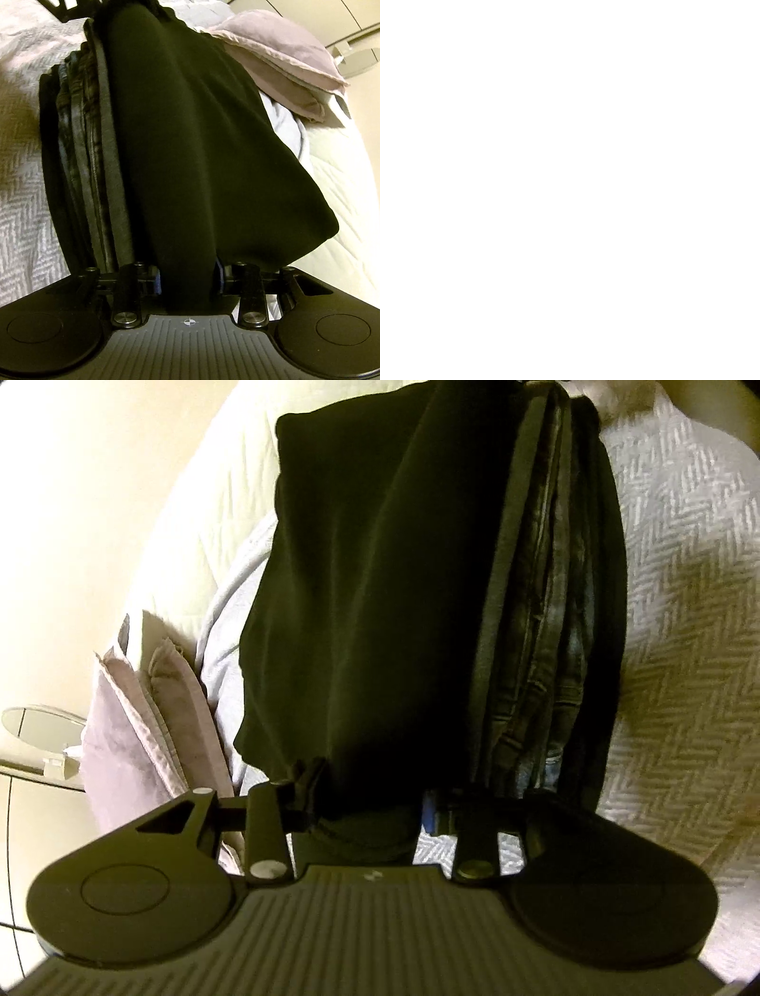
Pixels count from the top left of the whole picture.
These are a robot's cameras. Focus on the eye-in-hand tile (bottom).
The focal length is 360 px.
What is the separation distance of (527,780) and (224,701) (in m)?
0.519

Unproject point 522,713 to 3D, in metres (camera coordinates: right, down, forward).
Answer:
(0.069, 0.010, 0.157)

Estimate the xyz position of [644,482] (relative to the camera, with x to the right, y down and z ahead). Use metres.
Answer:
(0.183, -0.144, 0.155)

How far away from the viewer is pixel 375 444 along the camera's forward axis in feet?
0.638

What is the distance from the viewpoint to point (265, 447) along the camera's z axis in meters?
0.382

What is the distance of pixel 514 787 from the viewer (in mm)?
165

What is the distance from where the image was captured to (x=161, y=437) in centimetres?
41.2

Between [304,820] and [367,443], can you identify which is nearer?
[304,820]

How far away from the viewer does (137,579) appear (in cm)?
57.4

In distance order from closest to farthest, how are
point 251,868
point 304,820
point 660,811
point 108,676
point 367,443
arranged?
point 251,868 → point 304,820 → point 660,811 → point 367,443 → point 108,676

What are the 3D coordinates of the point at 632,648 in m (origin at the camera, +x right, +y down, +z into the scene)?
(0.158, -0.027, 0.176)

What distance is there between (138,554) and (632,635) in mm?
824

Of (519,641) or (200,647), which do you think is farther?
(200,647)

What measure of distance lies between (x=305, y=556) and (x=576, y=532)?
17.5cm

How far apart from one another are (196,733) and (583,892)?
633 millimetres

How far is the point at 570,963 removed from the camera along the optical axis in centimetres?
3.5

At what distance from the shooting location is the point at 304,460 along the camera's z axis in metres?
0.224

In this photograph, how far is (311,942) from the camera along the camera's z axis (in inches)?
1.73

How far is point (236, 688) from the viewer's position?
0.532 metres

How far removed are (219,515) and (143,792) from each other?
17.83 inches

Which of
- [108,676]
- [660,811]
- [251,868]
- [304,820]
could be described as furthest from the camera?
[108,676]

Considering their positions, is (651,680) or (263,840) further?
(651,680)

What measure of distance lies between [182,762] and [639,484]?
0.692m
